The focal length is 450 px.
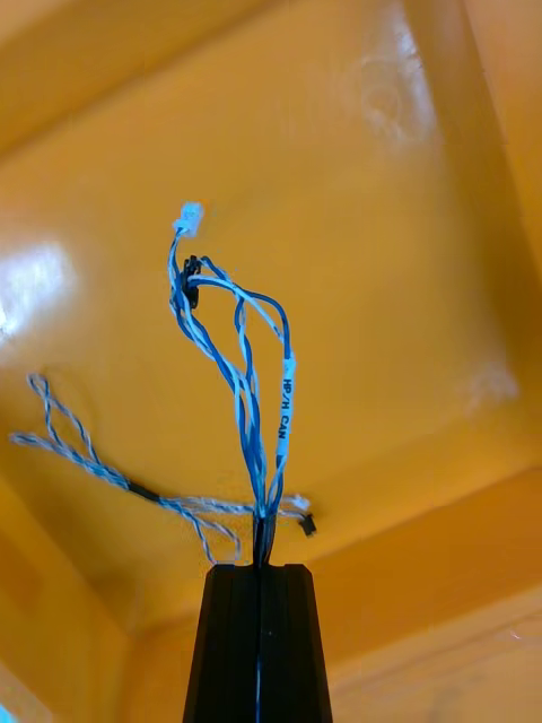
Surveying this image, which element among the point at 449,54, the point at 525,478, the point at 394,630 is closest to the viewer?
the point at 449,54

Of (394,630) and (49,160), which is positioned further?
(394,630)

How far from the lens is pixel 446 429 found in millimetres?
247

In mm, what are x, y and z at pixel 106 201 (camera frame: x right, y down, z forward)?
(-70, -72, 201)

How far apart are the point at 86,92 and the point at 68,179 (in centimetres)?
3.7

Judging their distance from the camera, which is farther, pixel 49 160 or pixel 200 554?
pixel 200 554

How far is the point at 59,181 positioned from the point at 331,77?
0.13m

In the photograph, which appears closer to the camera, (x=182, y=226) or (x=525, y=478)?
(x=182, y=226)

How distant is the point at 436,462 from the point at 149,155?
0.22 m

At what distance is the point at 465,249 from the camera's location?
216 mm

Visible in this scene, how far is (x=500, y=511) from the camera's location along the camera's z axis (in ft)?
0.80

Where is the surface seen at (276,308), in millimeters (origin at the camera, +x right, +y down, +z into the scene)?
(7, -26, 219)

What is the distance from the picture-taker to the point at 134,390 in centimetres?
23.0

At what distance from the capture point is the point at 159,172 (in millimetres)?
198

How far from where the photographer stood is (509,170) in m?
0.20

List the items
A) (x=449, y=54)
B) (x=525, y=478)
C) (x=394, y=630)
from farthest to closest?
(x=525, y=478) → (x=394, y=630) → (x=449, y=54)

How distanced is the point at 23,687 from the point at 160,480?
4.32 inches

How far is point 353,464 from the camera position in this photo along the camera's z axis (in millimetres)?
251

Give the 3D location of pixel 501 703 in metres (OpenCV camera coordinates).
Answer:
(0.173, 0.246, 0.318)

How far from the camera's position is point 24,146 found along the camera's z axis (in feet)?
0.63

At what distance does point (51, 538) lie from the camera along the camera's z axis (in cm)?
25.6

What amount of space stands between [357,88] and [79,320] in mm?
165

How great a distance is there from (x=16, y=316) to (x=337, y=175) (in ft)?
0.55
